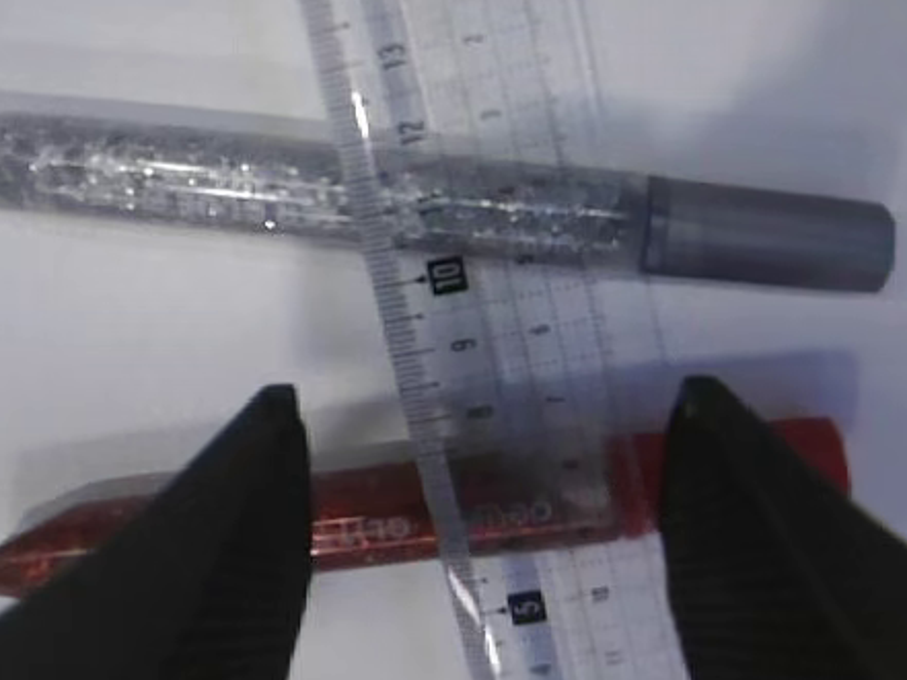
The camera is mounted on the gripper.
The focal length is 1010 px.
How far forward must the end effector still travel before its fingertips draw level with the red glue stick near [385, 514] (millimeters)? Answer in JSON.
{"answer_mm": 14}

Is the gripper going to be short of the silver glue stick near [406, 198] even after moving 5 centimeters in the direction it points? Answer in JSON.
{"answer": false}

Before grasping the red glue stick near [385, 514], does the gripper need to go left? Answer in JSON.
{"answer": true}

